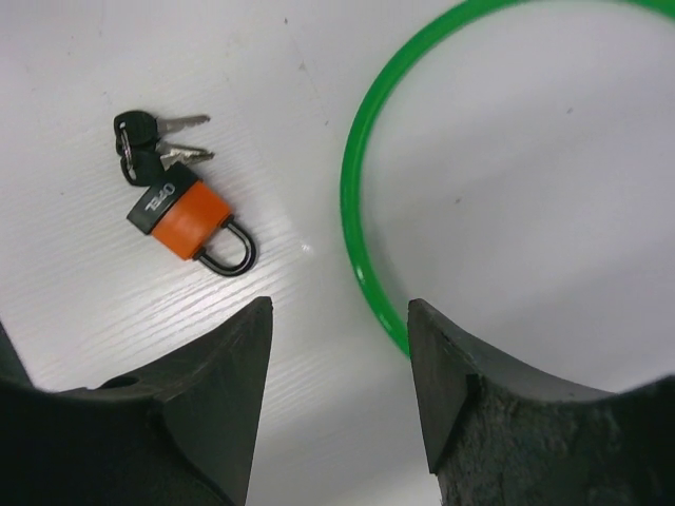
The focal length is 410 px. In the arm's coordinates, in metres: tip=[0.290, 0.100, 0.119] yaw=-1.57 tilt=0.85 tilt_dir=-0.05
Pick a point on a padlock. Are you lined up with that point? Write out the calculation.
Padlock: pixel (179, 211)
Spot straight below the gripper: (331, 283)
Error right in the picture ≈ -0.087 m
Error up in the picture ≈ 0.044 m
Picture right, in the arm's axes = (cos(yaw), sin(yaw)) = (cos(-1.57), sin(-1.57)) = (0.001, -1.000)
Picture up, in the arm's axes = (-sin(yaw), cos(yaw)) = (1.000, 0.001)
Move = error right * picture right + error up * picture up = -0.087 * (0.001, -1.000) + 0.044 * (1.000, 0.001) = (0.044, 0.087) m
Goal = tip + move = (0.290, 0.100) + (0.044, 0.087) = (0.334, 0.187) m
Distance to move = sqrt(0.044^2 + 0.087^2) = 0.097 m
Lined up (within 0.02 m)? 0.097 >= 0.02, so no
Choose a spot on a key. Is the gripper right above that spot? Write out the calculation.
Key: pixel (143, 129)
Spot straight below the gripper: (331, 283)
Error right in the picture ≈ -0.111 m
Error up in the picture ≈ 0.093 m
Picture right, in the arm's axes = (cos(yaw), sin(yaw)) = (cos(-1.57), sin(-1.57)) = (0.001, -1.000)
Picture up, in the arm's axes = (-sin(yaw), cos(yaw)) = (1.000, 0.001)
Move = error right * picture right + error up * picture up = -0.111 * (0.001, -1.000) + 0.093 * (1.000, 0.001) = (0.093, 0.111) m
Goal = tip + move = (0.290, 0.100) + (0.093, 0.111) = (0.383, 0.211) m
Distance to move = sqrt(0.093^2 + 0.111^2) = 0.145 m
Lined up (within 0.02 m)? 0.145 >= 0.02, so no
